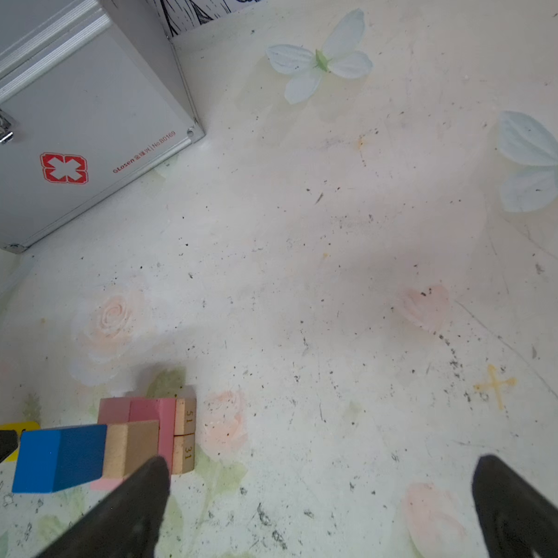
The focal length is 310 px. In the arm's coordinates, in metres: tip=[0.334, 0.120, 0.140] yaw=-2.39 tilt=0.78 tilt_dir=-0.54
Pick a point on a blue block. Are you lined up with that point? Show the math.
Blue block: at (59, 454)
Spot straight below the gripper: (370, 425)
Error right in the picture: about -0.160 m
Error up in the picture: about -0.007 m
Picture right, in the arm's axes = (cos(yaw), sin(yaw)) = (cos(-2.39), sin(-2.39)) = (-0.731, -0.683)
Picture up, in the arm's axes = (-sin(yaw), cos(yaw)) = (0.683, -0.731)
Move = error right * picture right + error up * picture up = -0.160 * (-0.731, -0.683) + (-0.007) * (0.683, -0.731) = (0.112, 0.114) m
Target = tip + move = (0.334, 0.120) + (0.112, 0.114) = (0.446, 0.234) m
Distance to move = sqrt(0.112^2 + 0.114^2) = 0.160 m
Lined up (within 0.02 m)? 0.160 >= 0.02, so no
